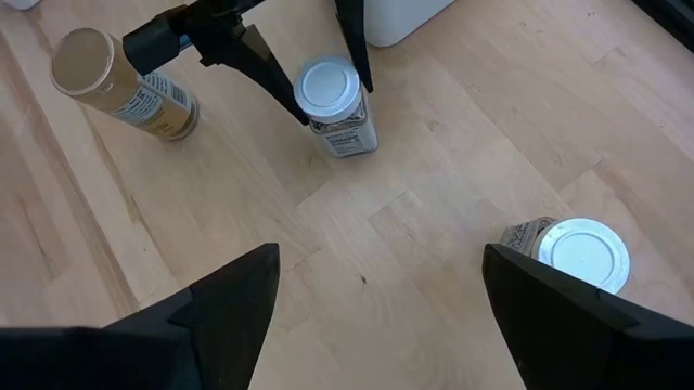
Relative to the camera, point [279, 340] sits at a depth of 312 mm.
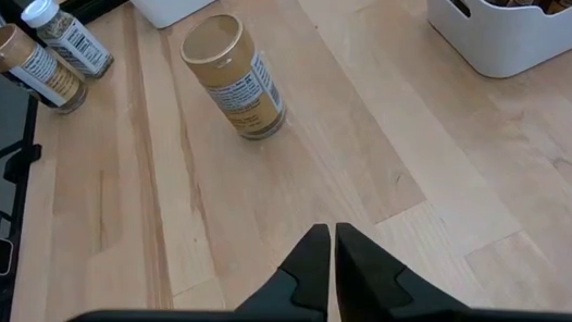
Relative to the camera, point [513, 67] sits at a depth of 295 mm.
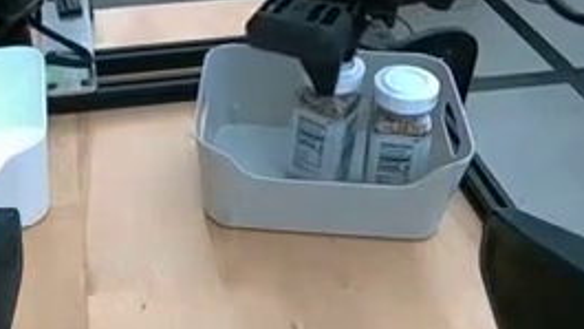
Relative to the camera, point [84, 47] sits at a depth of 673 mm.
